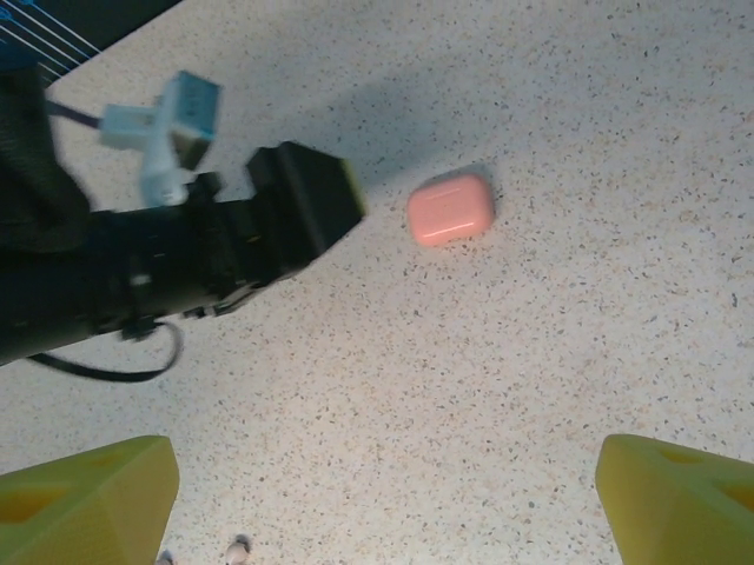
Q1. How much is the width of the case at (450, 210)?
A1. 1.6 in

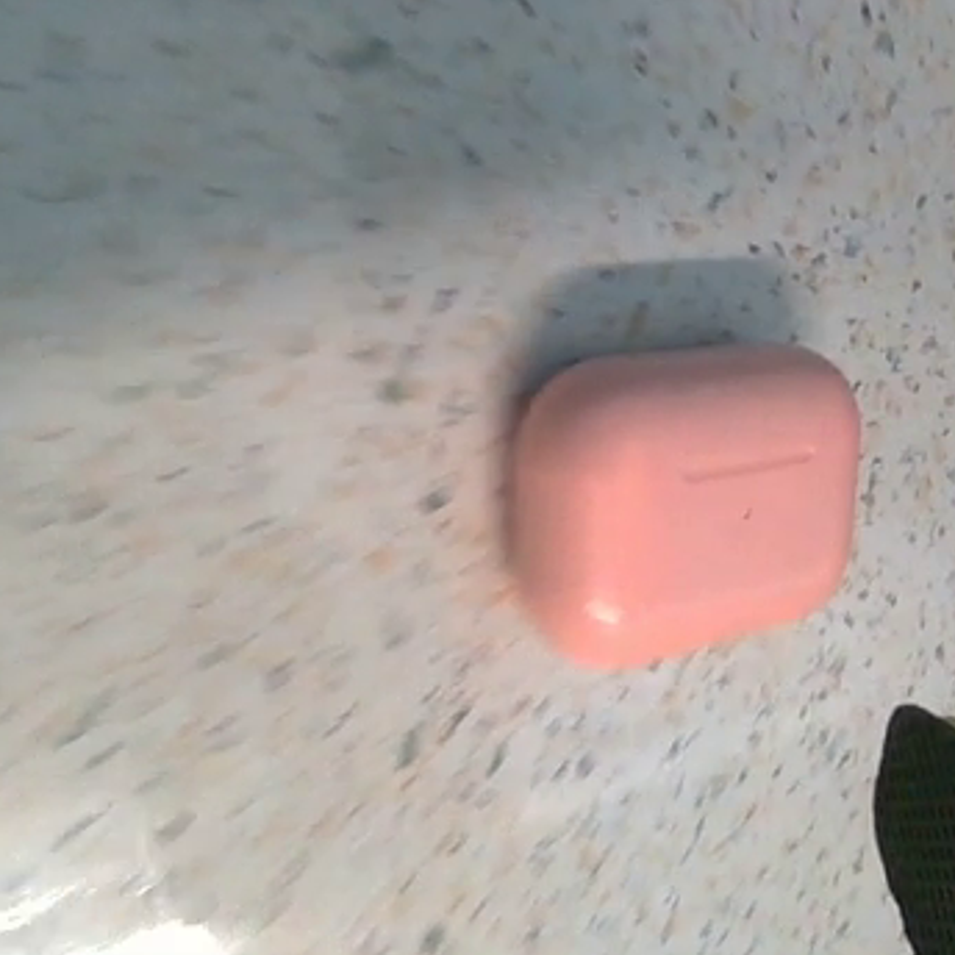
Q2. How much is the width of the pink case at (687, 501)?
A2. 2.2 in

